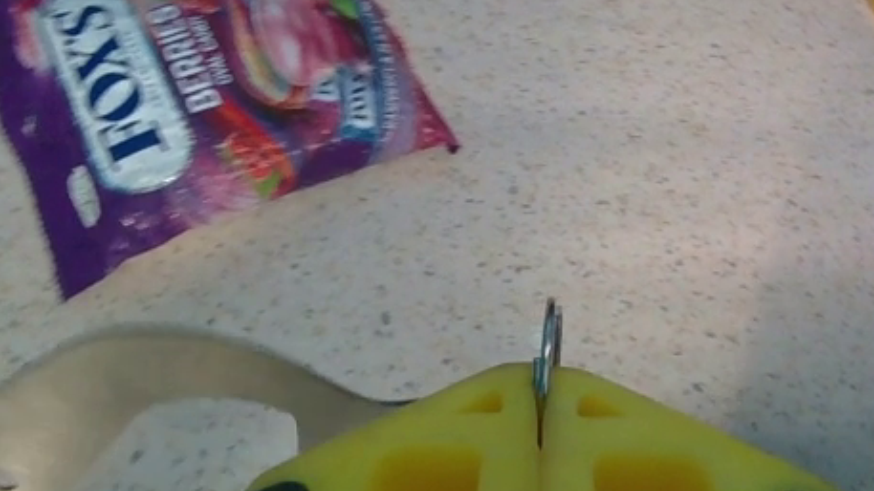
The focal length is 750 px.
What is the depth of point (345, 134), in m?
0.31
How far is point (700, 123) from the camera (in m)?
0.41
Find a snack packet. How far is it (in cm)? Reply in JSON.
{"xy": [207, 90], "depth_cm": 29.0}
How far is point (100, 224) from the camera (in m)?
0.27
